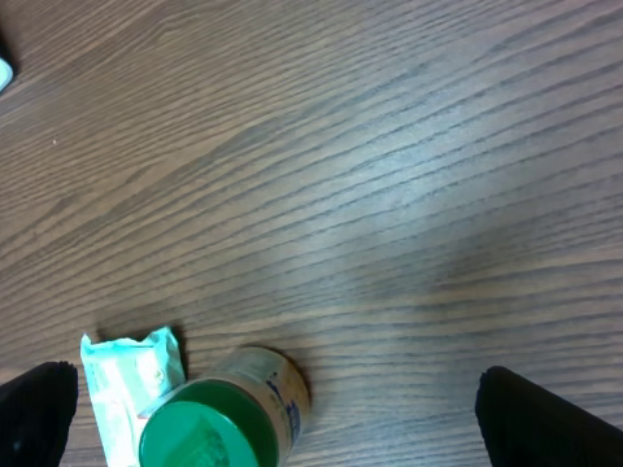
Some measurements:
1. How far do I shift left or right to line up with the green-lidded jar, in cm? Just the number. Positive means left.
2.1
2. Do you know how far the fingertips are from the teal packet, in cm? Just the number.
20.9
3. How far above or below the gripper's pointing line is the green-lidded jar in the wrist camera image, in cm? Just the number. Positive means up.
-8.4
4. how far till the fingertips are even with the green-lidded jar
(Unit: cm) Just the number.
6.4
